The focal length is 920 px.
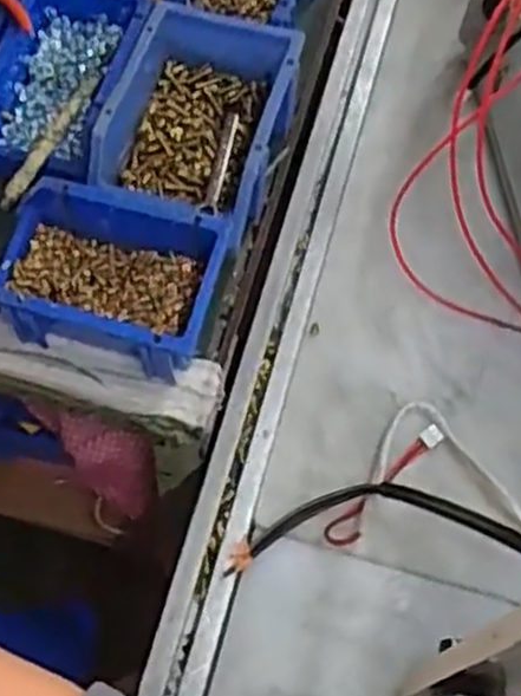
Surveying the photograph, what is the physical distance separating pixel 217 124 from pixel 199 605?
36.1cm

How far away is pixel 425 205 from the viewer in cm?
70.8

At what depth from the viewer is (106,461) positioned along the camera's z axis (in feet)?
2.626

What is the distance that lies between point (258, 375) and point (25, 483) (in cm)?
40.3

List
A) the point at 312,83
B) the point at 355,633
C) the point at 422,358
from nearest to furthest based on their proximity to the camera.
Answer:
the point at 355,633
the point at 422,358
the point at 312,83

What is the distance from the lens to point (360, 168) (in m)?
0.776

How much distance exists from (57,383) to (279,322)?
0.180 meters

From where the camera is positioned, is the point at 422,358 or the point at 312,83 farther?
the point at 312,83

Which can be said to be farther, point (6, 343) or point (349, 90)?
point (349, 90)

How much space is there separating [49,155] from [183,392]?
20.7cm

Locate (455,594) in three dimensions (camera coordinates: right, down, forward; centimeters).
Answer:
(12.8, 16.2, 61.4)

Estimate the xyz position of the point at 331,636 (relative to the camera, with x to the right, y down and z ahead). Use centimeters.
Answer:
(4.6, 19.0, 61.1)

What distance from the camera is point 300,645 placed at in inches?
23.93

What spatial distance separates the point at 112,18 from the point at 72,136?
110 mm

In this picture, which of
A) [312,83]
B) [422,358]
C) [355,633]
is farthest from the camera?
[312,83]

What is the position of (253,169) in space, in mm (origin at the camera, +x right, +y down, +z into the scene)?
(-5, -125, 645)

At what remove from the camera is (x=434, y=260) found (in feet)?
2.380

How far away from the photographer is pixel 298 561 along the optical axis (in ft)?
2.043

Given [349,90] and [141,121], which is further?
[349,90]

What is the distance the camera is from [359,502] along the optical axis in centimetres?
63.5

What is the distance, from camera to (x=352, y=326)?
69.8 centimetres

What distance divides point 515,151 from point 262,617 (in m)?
0.436

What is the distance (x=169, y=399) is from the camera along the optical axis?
2.088ft
